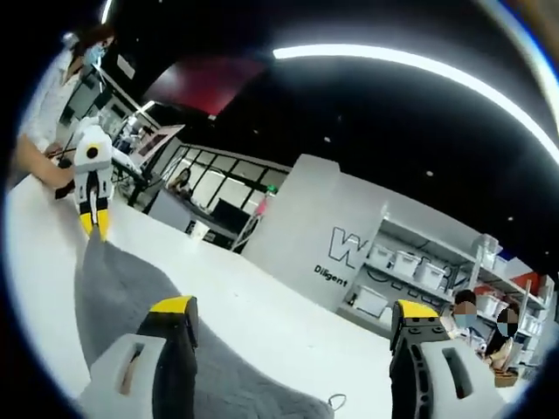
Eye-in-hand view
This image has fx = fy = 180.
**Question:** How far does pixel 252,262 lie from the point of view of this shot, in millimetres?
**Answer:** Its depth is about 2813 mm.

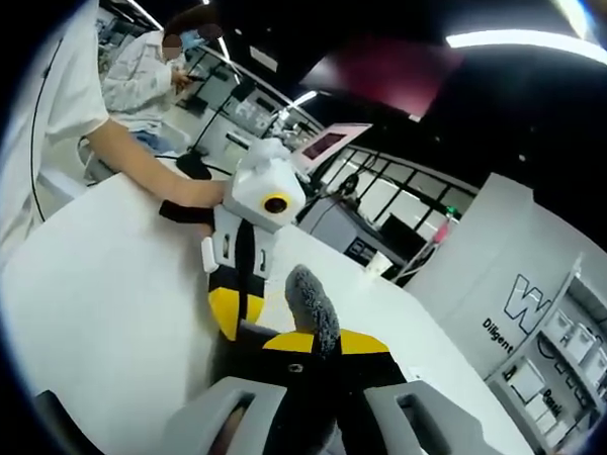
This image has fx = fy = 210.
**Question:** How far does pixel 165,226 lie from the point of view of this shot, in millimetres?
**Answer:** Its depth is about 243 mm.

